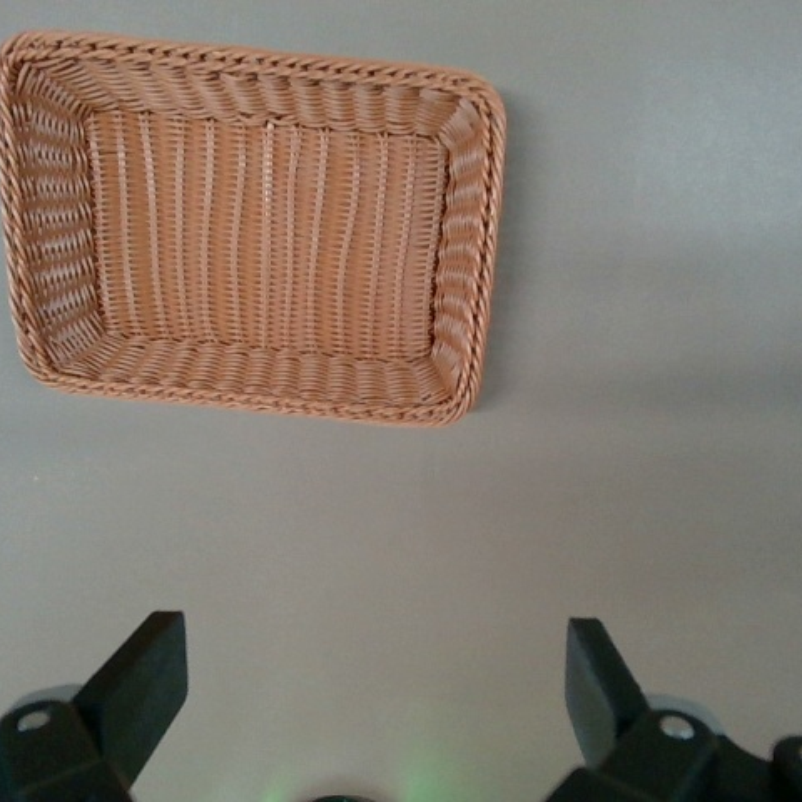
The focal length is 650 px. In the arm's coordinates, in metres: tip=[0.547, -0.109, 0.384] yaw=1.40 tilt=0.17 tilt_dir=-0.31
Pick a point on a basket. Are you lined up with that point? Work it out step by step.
Basket: pixel (248, 229)
Spot straight below the gripper: (414, 370)
Gap right in the image: about -0.128 m
Gap up in the image: about 0.114 m
Image right, in the arm's axes = (cos(yaw), sin(yaw)) = (cos(1.40), sin(1.40)) = (0.170, 0.985)
Image up, in the arm's axes = (-sin(yaw), cos(yaw)) = (-0.985, 0.170)
Move = gap right * image right + gap up * image up = -0.128 * (0.170, 0.985) + 0.114 * (-0.985, 0.170) = (-0.134, -0.107) m
Goal = tip + move = (0.547, -0.109) + (-0.134, -0.107) = (0.413, -0.216) m
Length of the move = sqrt((-0.134)^2 + (-0.107)^2) = 0.171 m
Lined up (within 0.02 m)? 0.171 >= 0.02, so no
